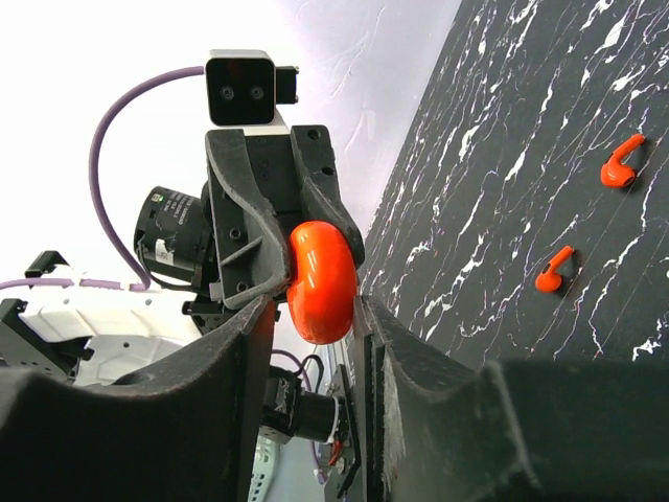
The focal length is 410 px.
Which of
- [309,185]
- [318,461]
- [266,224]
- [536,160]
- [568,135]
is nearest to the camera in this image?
[266,224]

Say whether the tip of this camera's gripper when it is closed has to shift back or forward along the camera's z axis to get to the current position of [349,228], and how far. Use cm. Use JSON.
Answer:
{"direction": "forward", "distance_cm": 2.0}

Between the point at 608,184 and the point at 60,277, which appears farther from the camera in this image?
the point at 60,277

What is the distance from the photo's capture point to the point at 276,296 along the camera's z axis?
188mm

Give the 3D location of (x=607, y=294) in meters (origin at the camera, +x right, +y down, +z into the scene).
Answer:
(0.150, 0.022, 0.225)

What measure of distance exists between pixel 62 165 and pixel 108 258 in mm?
182

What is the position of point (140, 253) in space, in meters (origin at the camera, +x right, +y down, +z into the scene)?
(-0.142, -0.001, 0.299)

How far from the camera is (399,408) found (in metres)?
0.060

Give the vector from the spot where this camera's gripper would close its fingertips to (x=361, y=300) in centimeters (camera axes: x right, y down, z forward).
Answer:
(1.6, -0.2, -1.7)

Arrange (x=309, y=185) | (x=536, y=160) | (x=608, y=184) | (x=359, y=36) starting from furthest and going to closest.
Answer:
(x=359, y=36) > (x=536, y=160) > (x=608, y=184) > (x=309, y=185)

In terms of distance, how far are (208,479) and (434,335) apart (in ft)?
1.158

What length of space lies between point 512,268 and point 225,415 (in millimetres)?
285

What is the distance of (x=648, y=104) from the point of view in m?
0.237

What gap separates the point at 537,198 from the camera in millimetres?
310

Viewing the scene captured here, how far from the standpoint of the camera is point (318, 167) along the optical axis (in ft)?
0.744

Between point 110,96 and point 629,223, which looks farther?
point 110,96

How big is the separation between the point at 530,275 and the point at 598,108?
0.122 m

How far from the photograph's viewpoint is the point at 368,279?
26.30 inches

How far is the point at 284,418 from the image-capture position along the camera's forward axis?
52.3 centimetres

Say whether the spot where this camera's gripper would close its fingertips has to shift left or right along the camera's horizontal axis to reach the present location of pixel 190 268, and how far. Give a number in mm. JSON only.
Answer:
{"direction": "left", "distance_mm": 101}

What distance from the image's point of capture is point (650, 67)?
24.5cm

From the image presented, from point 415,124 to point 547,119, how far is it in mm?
368

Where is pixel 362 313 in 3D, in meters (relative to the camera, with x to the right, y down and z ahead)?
(0.008, 0.017, 0.119)

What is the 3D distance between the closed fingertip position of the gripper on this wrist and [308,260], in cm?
1.5

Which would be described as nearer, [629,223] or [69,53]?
[629,223]

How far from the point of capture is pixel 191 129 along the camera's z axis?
705mm

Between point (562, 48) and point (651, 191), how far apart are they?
0.603ft
